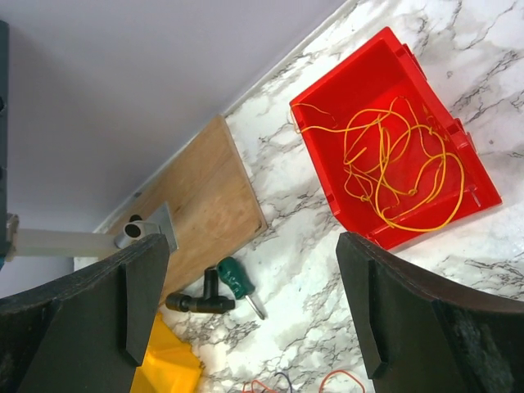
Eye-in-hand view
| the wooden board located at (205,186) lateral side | left |
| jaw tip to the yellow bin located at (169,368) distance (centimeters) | 37.4 |
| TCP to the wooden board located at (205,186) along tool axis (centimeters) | 27.0 |
